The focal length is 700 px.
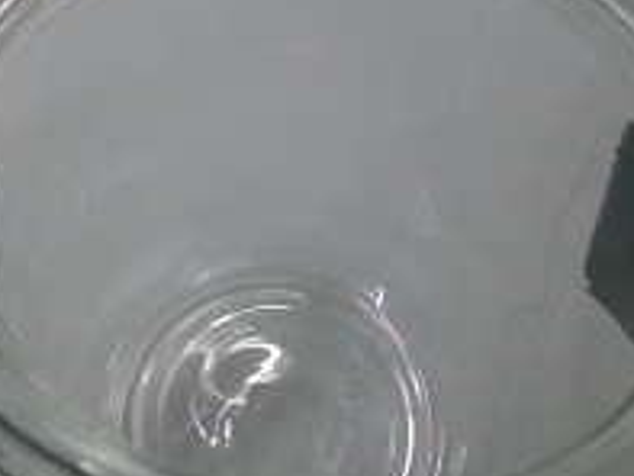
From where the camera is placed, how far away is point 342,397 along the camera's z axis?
0.532 ft

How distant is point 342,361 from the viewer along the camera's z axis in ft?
0.55

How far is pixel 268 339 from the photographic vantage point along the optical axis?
0.559ft

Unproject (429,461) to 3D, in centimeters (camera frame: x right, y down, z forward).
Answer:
(2.2, 4.4, 14.1)

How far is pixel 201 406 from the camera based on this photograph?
6.32 inches

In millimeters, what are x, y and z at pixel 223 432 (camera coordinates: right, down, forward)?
(-21, 44, 157)

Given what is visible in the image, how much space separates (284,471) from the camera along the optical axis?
0.15m

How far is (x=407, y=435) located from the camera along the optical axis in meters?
0.15

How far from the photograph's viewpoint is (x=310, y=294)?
0.18 meters

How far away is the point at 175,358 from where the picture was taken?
165 mm

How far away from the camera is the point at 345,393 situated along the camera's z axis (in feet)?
0.54

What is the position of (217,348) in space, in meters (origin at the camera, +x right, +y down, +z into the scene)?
(-0.024, 0.027, 0.168)
